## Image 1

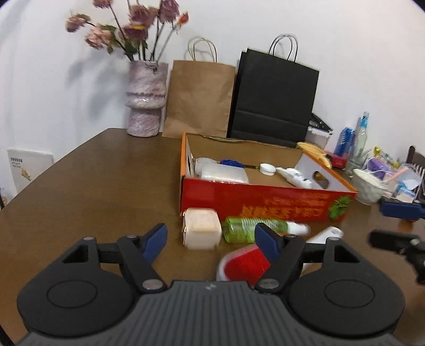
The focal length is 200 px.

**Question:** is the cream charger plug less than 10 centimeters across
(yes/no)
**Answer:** Yes.

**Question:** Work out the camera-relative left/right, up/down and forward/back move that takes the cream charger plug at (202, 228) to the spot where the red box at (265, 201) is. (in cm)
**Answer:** Right 9.0 centimeters / up 2.6 centimeters / forward 5.6 centimeters.

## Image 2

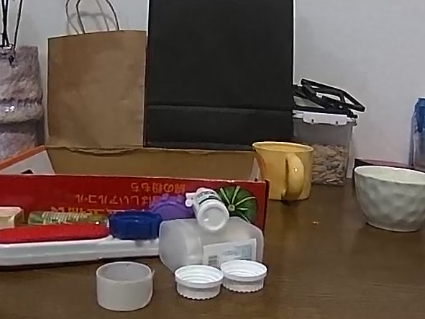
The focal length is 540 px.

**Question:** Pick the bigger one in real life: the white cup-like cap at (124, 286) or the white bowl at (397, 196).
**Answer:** The white bowl.

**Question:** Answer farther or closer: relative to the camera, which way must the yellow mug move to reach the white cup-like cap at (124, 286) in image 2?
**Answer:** Closer.

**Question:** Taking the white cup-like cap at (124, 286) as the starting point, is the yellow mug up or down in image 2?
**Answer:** Up.

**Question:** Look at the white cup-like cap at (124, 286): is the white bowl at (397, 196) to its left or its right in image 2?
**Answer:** Right.

